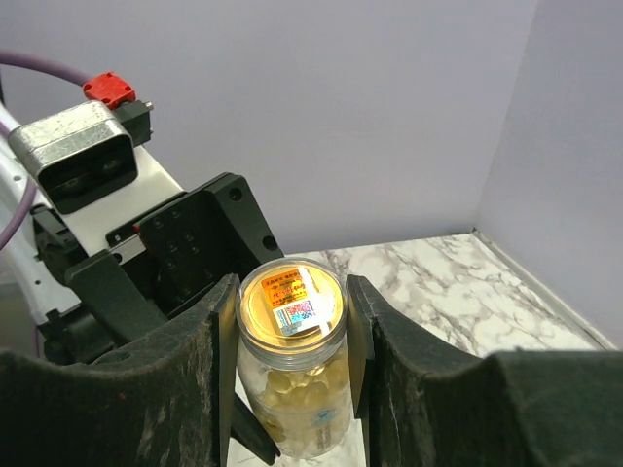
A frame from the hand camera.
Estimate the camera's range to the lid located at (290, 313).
13.0 centimeters.
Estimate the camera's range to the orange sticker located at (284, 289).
13.7 centimeters.
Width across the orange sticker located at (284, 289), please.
1.4 centimeters.
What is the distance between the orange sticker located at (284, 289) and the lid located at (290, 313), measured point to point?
1.0 centimeters.
